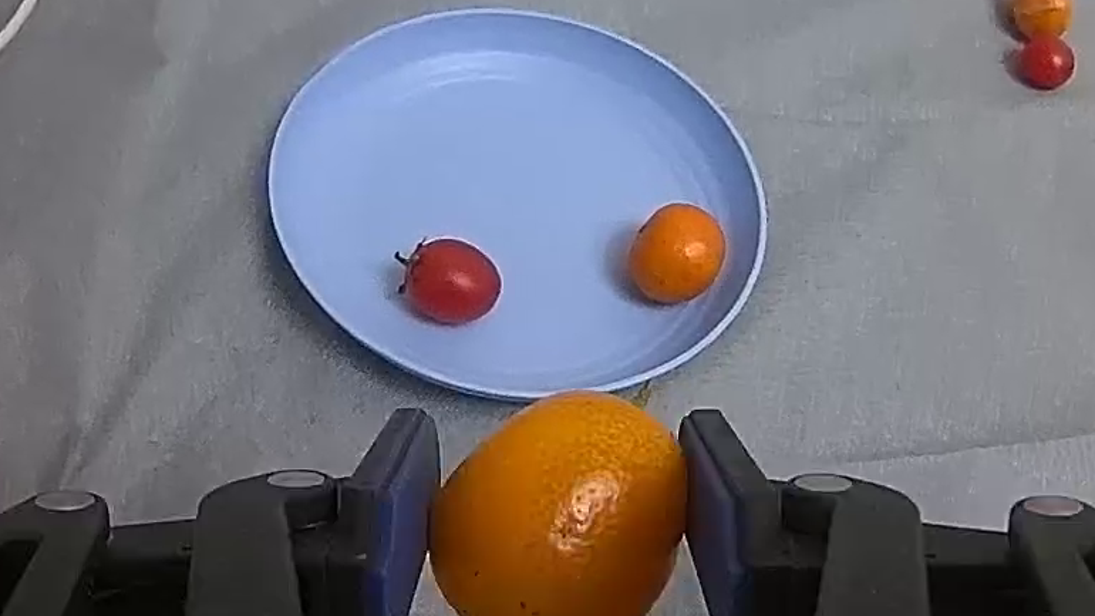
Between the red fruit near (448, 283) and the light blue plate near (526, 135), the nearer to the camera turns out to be the red fruit.
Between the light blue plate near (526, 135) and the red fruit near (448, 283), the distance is 9.8 centimetres.
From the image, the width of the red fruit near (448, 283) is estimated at 3.6 centimetres.
